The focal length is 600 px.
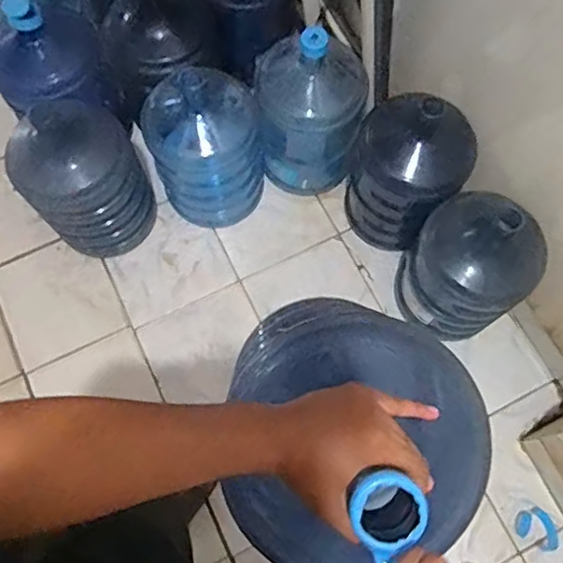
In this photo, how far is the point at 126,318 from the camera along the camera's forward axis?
154.9cm

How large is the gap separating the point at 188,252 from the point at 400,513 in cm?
114.8

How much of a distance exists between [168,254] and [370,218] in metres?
0.52

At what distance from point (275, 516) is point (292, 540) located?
2.7 cm

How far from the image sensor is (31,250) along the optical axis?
156.8cm

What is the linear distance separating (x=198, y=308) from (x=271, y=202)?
0.35 meters

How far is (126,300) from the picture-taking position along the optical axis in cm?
155.5

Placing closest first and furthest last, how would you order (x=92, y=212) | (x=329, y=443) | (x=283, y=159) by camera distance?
(x=329, y=443) → (x=92, y=212) → (x=283, y=159)

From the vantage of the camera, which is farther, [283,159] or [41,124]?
[283,159]

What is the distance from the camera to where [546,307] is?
4.469 ft

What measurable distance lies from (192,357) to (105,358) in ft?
0.72

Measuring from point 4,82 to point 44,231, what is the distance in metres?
0.37

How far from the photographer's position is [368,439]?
0.46 metres

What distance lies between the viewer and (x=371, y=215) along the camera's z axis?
4.888ft

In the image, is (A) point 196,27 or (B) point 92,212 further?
(A) point 196,27

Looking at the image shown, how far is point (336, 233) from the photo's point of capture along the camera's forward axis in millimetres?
1589

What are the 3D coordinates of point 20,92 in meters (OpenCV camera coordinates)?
(-0.619, -0.447, 1.436)

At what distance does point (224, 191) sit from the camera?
1497 mm

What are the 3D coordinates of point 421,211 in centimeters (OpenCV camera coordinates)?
(32.3, -16.1, 137.4)

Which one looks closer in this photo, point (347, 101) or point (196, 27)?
point (347, 101)

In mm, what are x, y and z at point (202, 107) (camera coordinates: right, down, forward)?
(-168, -369, 1276)

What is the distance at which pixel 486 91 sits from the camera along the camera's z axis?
1.21 metres

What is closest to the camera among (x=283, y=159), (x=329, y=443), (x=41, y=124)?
(x=329, y=443)
